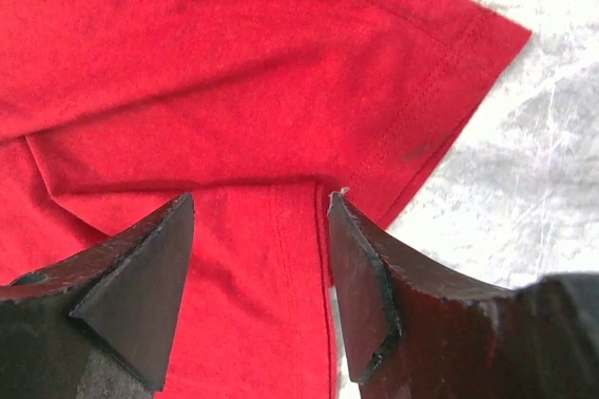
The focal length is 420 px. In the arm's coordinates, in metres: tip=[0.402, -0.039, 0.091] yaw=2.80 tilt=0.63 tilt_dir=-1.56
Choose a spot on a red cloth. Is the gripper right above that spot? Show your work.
Red cloth: pixel (133, 54)
Going straight down, the gripper lands at: (301, 147)
Error right in the image ~ -0.093 m
Error up in the image ~ 0.047 m
Image right, in the arm's axes = (cos(yaw), sin(yaw)) = (cos(2.80), sin(2.80)) = (-0.942, 0.335)
Image up, in the arm's axes = (-sin(yaw), cos(yaw)) = (-0.335, -0.942)
Move = error right * image right + error up * image up = -0.093 * (-0.942, 0.335) + 0.047 * (-0.335, -0.942) = (0.072, -0.075) m
Target = tip + move = (0.402, -0.039) + (0.072, -0.075) = (0.474, -0.114) m
Distance to move = sqrt(0.072**2 + (-0.075)**2) = 0.104 m
Lined up (within 0.02 m)? 0.104 >= 0.02, so no
